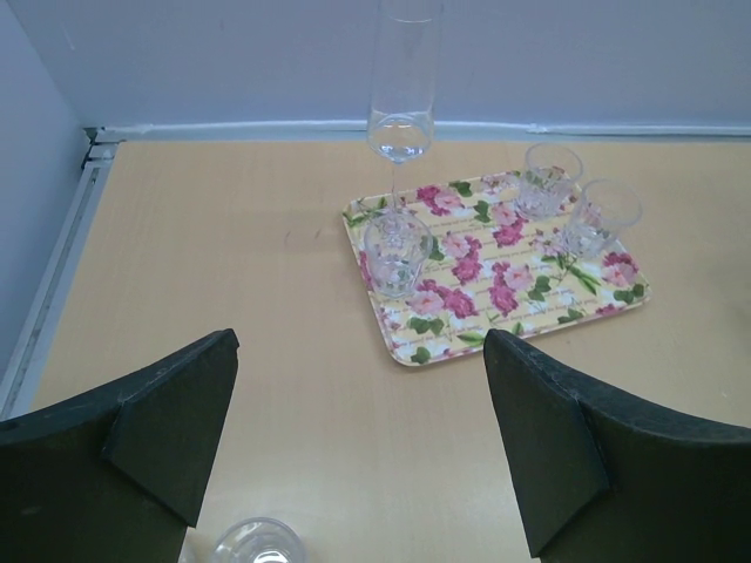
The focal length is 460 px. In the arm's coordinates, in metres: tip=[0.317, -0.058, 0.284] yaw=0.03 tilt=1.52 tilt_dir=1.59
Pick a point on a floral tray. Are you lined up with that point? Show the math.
Floral tray: at (499, 270)
Where the gripper would land, going straight down: (353, 506)
Offset right in the image ~ 0.152 m
Offset up in the image ~ 0.235 m
Image right, in the arm's axes = (cos(yaw), sin(yaw)) = (cos(0.03), sin(0.03)) = (1.000, 0.030)
Image up, in the arm's axes = (-sin(yaw), cos(yaw)) = (-0.030, 1.000)
Move = offset right * image right + offset up * image up = 0.152 * (1.000, 0.030) + 0.235 * (-0.030, 1.000) = (0.145, 0.240) m
Target = tip + move = (0.317, -0.058) + (0.145, 0.240) = (0.462, 0.182) m
Distance to move = sqrt(0.145**2 + 0.240**2) = 0.280 m
Lined up (within 0.02 m)? 0.280 >= 0.02, so no
